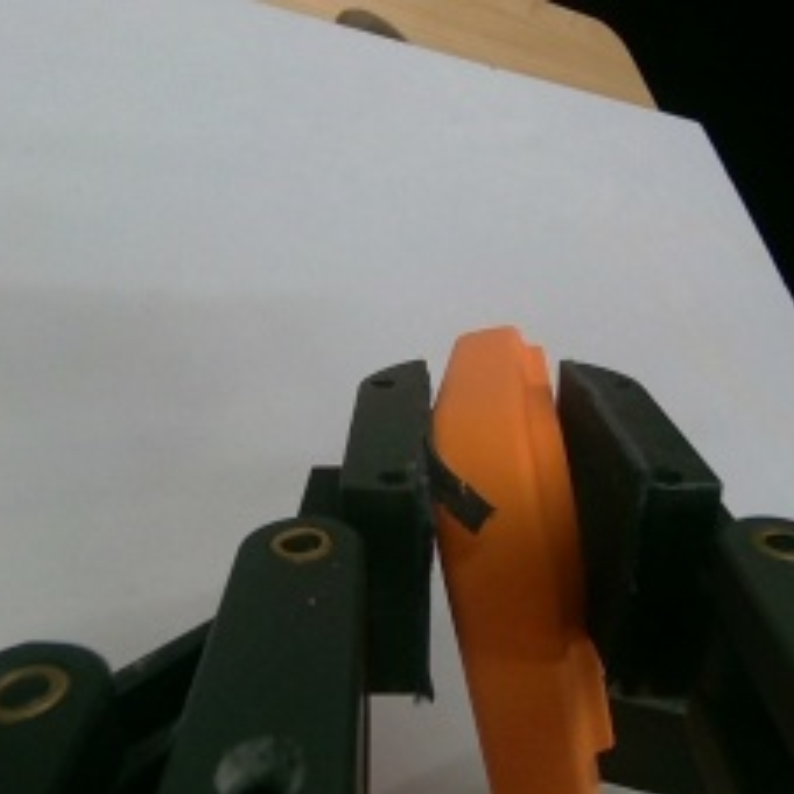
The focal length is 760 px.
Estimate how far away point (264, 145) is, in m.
0.265
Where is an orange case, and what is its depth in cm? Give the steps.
Position in the image: (512, 564)
Edge pixels: (452, 599), (583, 577)
Apparent size = sqrt((583 - 452)**2 + (599 - 577)**2) = 133 px
Physical size ~ 1.6 cm
Depth = focal length * physical size / apparent size = 760 * 1.6 / 133 = 9.1 cm
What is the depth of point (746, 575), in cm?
6.8
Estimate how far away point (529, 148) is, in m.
0.365
